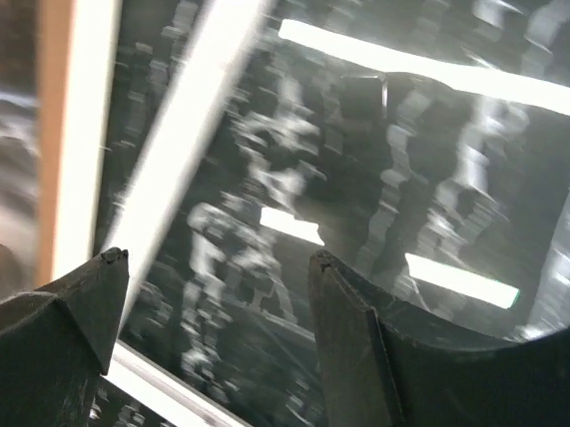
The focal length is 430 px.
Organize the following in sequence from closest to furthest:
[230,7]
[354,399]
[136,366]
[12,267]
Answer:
[354,399], [230,7], [136,366], [12,267]

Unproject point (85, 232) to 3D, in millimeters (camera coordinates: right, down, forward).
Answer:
(-136, 13, 281)

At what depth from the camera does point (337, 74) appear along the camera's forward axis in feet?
0.770

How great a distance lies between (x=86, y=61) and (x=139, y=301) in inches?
6.32

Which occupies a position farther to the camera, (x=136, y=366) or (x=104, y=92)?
(x=136, y=366)

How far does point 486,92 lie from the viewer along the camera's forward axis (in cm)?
22.6

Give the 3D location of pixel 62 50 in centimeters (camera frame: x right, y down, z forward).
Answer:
(-13.8, -10.2, 25.3)

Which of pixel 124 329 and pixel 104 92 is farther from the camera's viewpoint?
pixel 124 329

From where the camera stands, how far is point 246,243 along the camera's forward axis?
0.267 meters

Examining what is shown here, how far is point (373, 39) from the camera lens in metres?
0.228

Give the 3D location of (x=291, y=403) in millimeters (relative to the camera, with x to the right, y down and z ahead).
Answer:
(4, 125, 288)

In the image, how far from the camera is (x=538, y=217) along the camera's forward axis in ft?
0.776

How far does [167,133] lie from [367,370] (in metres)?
0.182

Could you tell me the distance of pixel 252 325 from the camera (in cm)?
27.9

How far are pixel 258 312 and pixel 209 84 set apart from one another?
0.143 m

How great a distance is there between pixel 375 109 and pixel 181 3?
12.4cm

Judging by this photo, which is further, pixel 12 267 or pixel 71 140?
pixel 12 267

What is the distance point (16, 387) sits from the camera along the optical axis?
70 millimetres

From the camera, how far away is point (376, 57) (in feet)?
0.754

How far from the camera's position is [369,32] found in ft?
0.746

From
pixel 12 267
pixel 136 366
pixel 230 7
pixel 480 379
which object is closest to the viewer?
pixel 480 379

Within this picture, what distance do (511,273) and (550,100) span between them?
0.297 feet

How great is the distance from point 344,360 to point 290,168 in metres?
0.158
